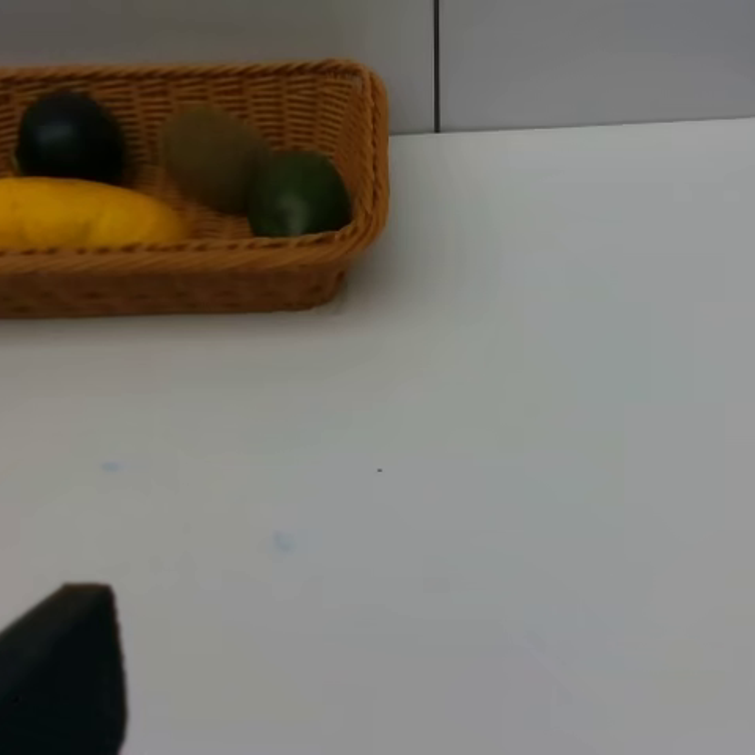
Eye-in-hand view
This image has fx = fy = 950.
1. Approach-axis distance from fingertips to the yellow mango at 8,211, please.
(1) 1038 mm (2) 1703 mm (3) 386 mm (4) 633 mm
3
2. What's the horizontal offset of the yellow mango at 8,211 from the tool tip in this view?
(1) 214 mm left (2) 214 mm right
1
